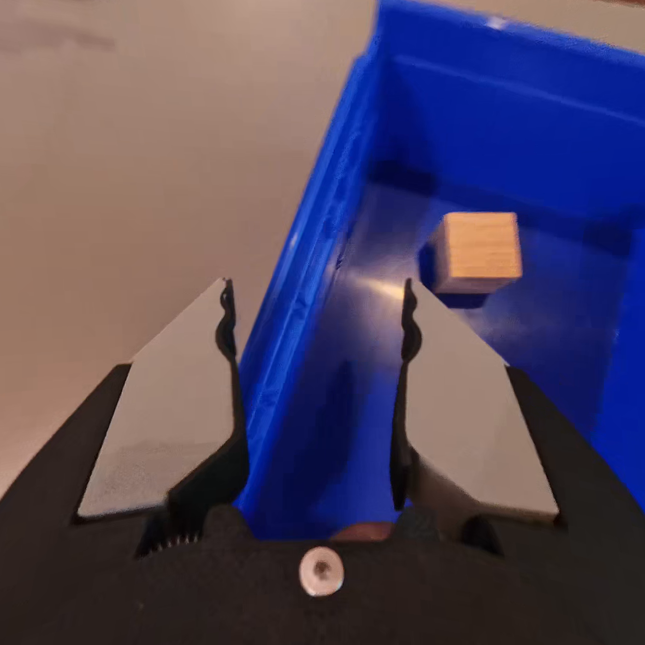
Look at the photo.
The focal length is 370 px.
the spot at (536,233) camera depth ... 25 cm
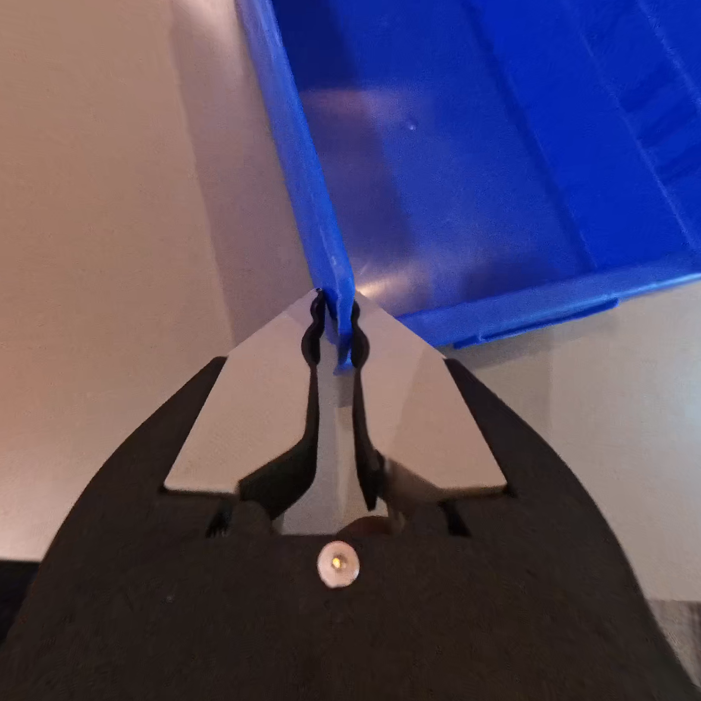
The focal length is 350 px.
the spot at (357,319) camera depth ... 11 cm
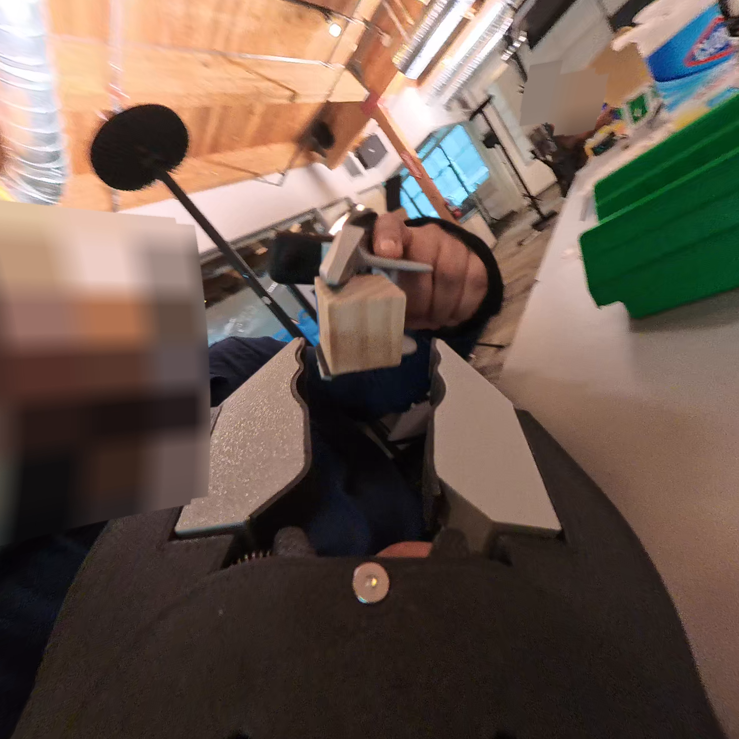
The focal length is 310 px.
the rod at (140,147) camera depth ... 121 cm
